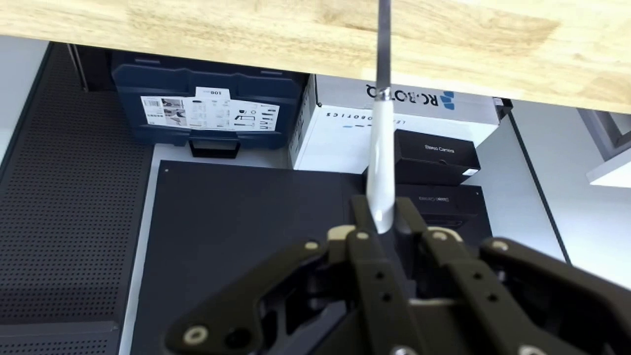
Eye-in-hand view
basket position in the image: not in the image
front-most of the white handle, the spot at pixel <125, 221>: the white handle
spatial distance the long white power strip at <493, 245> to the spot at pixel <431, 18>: not in frame
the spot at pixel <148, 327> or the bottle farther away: no bottle in view
